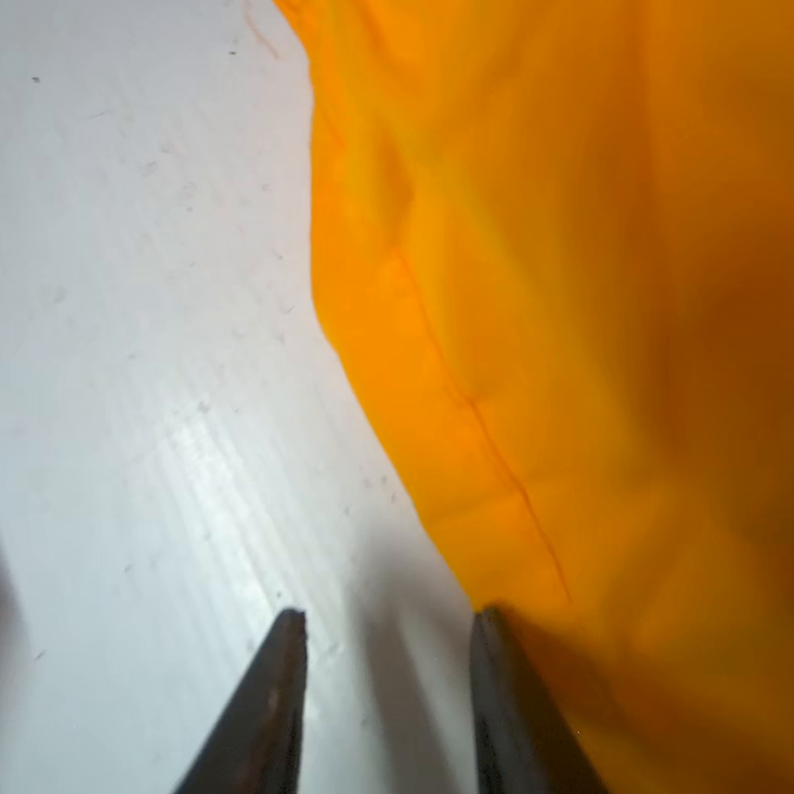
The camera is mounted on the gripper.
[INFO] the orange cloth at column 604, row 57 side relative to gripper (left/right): right
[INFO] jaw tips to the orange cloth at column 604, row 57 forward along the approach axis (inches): 1.5
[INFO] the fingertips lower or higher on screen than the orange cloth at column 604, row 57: lower
